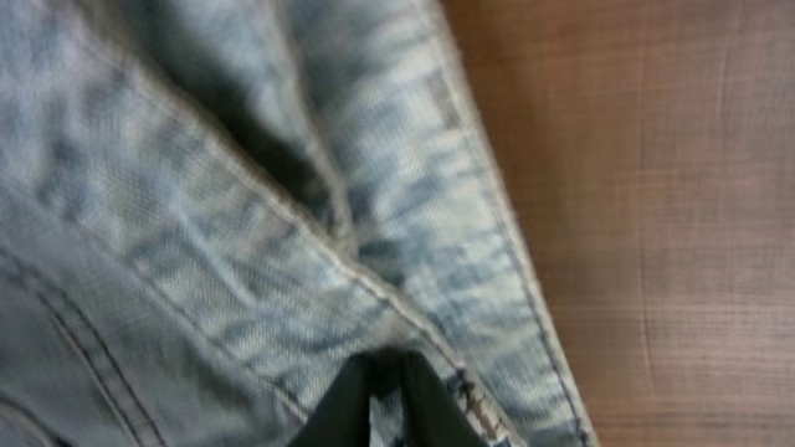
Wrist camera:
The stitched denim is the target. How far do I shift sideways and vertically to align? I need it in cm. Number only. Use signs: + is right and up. [-3.9, 2.2]
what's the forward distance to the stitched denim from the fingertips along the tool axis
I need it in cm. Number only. 3.3
